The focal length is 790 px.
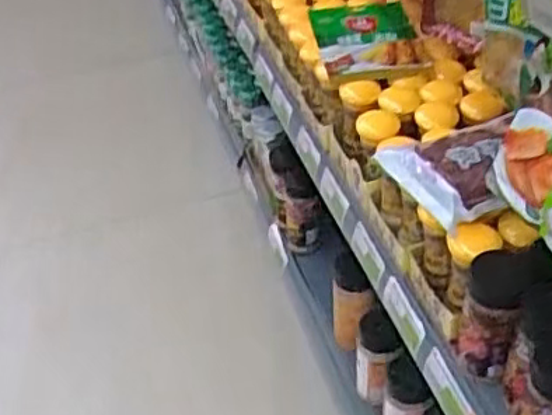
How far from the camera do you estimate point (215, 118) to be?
1.453 metres

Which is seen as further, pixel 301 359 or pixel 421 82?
pixel 301 359

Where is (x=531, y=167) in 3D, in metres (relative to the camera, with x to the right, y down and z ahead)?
(0.196, -0.031, 0.593)

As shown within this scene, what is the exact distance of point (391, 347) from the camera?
2.864ft

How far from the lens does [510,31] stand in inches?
27.26

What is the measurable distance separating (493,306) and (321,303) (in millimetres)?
489

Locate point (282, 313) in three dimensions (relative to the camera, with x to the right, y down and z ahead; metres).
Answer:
(0.010, 0.165, 1.232)

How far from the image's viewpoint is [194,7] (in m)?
1.435

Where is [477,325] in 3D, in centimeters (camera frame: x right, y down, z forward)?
(17.8, 10.5, 68.8)

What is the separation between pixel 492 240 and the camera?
70.3cm

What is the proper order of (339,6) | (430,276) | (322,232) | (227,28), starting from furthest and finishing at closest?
(227,28) → (322,232) → (339,6) → (430,276)

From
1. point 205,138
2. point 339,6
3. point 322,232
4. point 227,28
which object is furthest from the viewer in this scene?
point 205,138

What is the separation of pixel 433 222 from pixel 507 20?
193 mm

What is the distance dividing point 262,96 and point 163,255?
467mm

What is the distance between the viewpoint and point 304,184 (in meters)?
1.088

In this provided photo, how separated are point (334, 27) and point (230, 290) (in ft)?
1.897

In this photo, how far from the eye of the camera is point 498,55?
2.417ft

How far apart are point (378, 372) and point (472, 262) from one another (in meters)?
0.275

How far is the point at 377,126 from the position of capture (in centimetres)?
83.9

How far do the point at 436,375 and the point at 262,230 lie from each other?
1.767ft

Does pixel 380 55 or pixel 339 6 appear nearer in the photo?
pixel 380 55

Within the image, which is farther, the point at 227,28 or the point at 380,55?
the point at 227,28

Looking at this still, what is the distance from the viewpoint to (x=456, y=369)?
734 millimetres
